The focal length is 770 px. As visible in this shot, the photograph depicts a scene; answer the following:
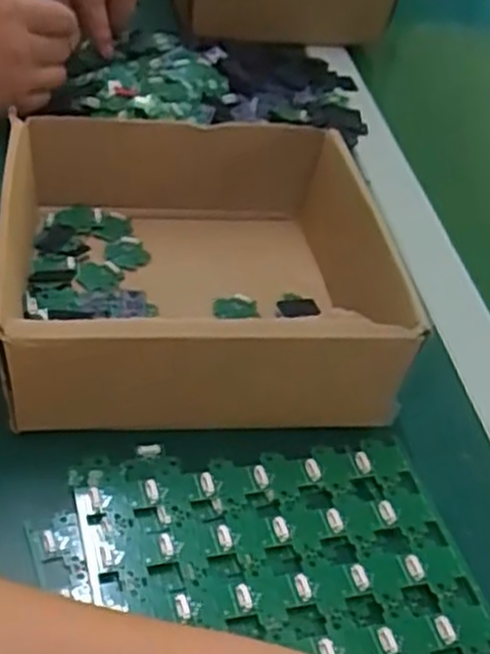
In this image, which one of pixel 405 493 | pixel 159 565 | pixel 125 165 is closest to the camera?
pixel 159 565

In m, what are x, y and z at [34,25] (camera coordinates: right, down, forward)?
(-0.153, -0.216, 0.569)

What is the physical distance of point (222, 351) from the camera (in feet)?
1.21

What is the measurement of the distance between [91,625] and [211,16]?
60.9 cm

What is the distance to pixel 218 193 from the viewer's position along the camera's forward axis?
1.761 feet

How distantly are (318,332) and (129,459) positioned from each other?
114mm

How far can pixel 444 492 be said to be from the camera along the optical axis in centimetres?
40.4

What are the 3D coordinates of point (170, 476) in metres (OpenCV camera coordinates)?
(-0.037, 0.074, 0.374)

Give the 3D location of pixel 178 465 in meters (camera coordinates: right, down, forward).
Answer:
(-0.034, 0.070, 0.383)

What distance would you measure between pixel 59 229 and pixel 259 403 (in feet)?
0.65

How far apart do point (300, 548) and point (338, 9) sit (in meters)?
0.56

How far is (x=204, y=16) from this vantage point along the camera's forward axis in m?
0.73

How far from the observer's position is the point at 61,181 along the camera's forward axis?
20.14 inches

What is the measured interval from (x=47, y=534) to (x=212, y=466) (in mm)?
88

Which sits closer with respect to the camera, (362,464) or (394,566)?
(394,566)

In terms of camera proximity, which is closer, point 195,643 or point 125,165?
point 195,643

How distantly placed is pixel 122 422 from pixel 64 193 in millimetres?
195

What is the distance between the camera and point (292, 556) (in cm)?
35.4

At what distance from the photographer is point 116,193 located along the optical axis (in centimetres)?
52.3

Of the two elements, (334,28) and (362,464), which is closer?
(362,464)

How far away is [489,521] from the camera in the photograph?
0.40 m

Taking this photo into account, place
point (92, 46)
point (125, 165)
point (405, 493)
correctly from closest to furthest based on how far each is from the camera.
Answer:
point (405, 493) < point (125, 165) < point (92, 46)

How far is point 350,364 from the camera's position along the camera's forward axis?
385mm
